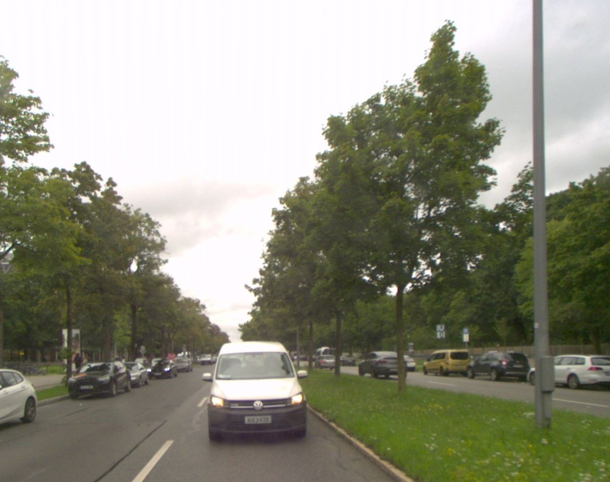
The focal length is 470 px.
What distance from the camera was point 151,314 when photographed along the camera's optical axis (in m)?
38.1

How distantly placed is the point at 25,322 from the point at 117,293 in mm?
38327

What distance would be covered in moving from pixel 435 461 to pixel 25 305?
6630cm

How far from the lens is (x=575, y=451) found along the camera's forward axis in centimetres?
626

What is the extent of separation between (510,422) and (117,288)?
24886mm

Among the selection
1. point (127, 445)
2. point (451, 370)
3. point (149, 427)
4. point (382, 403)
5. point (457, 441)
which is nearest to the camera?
point (457, 441)

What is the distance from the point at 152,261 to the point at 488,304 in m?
52.1

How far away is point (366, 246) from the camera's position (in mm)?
12900

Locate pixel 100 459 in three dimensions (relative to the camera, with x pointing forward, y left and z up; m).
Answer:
(6.77, 3.34, -3.47)

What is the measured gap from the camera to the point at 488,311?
70414 millimetres

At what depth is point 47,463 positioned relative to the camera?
6.56 m

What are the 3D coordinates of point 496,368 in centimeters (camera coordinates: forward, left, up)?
(2713, -1050, -719)

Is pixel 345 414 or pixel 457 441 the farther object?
pixel 345 414

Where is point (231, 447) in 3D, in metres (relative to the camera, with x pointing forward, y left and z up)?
(7.69, 1.29, -3.58)

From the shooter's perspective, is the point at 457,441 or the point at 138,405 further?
the point at 138,405

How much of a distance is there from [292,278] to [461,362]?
17.7 metres

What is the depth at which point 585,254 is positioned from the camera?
2811cm

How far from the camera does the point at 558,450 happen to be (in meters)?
6.24

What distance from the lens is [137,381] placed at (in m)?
23.0

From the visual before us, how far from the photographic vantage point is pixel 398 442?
6.78 meters

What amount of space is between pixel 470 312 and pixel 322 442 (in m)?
73.9

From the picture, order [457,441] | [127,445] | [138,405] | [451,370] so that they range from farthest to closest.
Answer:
[451,370]
[138,405]
[127,445]
[457,441]

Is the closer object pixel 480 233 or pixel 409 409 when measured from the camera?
pixel 409 409
